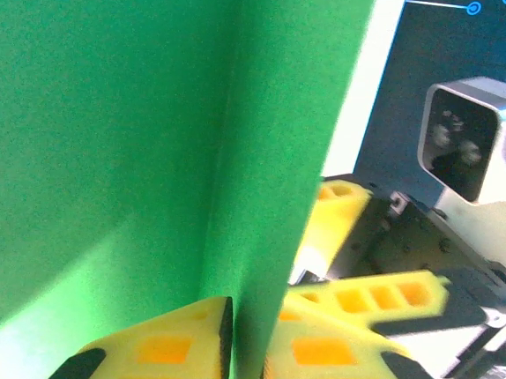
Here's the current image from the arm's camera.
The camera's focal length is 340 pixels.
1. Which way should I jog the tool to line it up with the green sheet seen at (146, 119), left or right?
left
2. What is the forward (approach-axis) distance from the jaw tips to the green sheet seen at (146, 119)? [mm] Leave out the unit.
23
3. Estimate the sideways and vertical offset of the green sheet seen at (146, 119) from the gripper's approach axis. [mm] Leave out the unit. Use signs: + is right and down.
[-26, -47]
